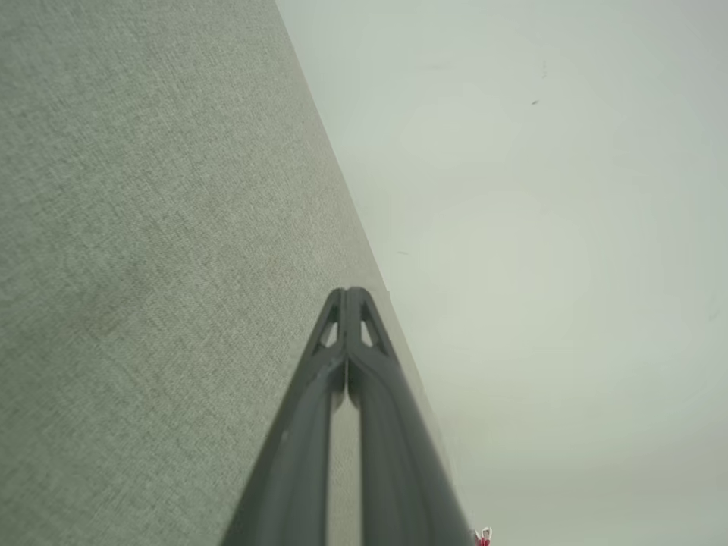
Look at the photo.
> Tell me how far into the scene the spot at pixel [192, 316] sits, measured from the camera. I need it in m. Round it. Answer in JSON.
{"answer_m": 0.18}
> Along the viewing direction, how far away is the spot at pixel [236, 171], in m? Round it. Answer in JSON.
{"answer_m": 0.25}
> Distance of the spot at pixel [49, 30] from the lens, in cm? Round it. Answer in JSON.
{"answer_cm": 14}
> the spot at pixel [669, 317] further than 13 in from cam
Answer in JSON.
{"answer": true}
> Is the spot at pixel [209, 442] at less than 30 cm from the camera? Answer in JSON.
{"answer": true}
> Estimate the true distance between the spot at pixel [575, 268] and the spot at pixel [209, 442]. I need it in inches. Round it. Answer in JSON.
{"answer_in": 26}
